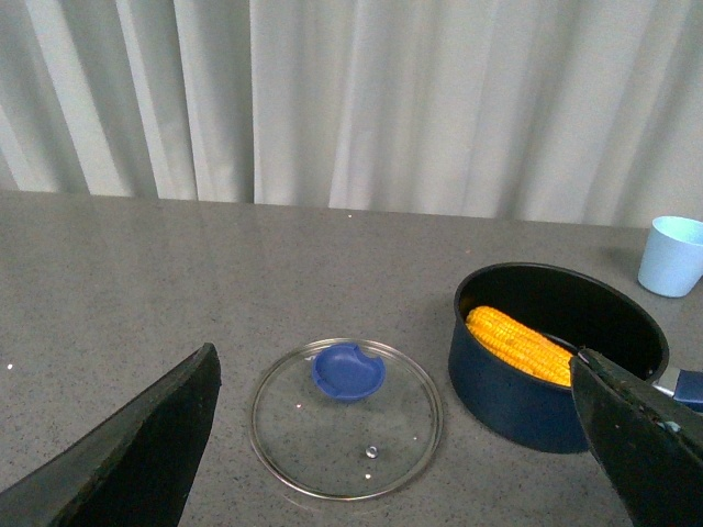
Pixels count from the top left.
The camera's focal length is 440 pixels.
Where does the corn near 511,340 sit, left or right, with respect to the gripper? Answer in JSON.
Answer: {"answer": "right"}
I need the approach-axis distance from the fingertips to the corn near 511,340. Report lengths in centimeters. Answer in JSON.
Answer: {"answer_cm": 22.7}
